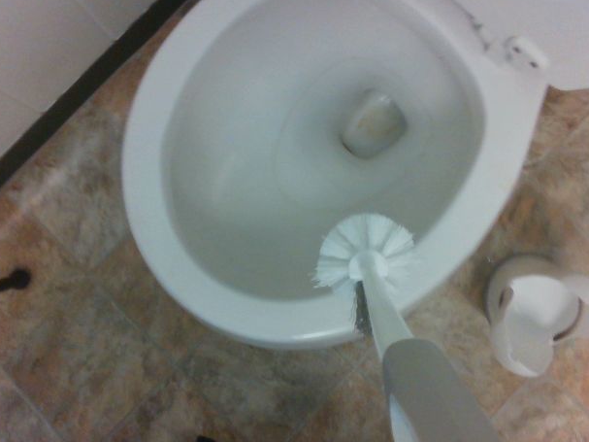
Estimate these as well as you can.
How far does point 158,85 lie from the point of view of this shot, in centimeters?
58.2 cm.
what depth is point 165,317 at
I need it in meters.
0.932 m.
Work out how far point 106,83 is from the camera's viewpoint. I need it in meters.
0.960 m.
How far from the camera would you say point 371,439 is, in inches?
36.0 in.
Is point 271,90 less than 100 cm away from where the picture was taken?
Yep.
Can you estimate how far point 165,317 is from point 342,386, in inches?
11.7 in.
